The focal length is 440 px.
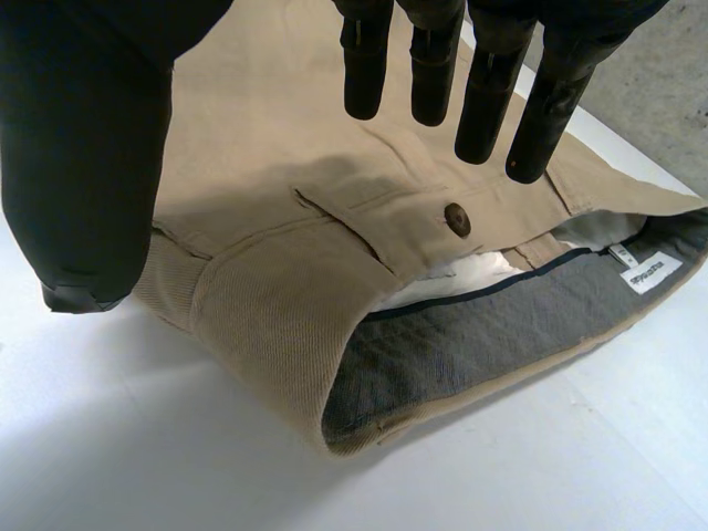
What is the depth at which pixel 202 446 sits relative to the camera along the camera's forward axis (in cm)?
16.5

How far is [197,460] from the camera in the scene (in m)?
0.161

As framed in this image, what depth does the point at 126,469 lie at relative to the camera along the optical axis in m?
0.154

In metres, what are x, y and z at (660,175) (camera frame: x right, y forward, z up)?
(0.404, 0.560, 0.112)

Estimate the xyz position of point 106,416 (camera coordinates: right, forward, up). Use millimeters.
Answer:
(-92, 163, -59)

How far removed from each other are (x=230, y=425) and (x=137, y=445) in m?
0.034

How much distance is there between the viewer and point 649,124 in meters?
0.593

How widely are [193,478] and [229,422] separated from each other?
2.3 centimetres

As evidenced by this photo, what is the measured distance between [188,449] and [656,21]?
718 millimetres

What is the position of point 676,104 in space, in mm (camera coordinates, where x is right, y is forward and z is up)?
(430, 568, 207)

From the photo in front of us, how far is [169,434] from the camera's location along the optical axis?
0.165 meters

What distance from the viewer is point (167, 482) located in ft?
0.508

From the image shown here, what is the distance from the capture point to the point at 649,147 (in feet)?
1.969

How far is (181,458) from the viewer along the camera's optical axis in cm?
16.1

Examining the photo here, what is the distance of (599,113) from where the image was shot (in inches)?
24.86
